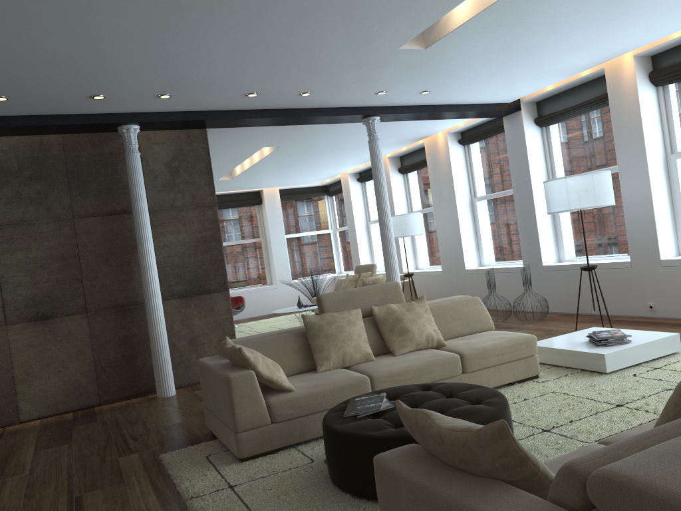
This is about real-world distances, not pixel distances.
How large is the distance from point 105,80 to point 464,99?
14.7 feet

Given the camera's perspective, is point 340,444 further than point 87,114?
No

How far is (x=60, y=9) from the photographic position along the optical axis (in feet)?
12.0

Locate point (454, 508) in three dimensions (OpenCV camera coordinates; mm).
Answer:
(299, 662, 1544)

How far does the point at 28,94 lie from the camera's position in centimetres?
511

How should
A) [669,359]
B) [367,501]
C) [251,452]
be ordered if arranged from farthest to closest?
[669,359]
[251,452]
[367,501]

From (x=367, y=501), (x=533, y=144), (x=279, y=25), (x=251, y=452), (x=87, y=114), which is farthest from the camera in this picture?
(x=533, y=144)

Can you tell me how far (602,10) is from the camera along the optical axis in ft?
16.5

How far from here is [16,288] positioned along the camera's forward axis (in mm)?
5973

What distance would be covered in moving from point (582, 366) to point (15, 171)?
572 cm

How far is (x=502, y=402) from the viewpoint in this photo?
10.4 feet

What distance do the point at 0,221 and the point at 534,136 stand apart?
679cm

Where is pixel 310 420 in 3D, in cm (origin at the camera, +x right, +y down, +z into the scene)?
(-20, 111, 397)

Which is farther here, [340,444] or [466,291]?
[466,291]

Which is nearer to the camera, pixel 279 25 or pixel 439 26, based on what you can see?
pixel 279 25

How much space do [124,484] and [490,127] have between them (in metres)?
7.61

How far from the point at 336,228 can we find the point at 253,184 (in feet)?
9.78

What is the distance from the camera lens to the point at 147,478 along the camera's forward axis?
150 inches

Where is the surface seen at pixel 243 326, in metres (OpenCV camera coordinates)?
(-1.97, 1.45, 12.03)

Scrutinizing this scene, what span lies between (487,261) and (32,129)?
23.0ft

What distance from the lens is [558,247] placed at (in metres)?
8.46

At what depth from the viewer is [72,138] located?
6260 millimetres

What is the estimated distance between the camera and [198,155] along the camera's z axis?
681 cm
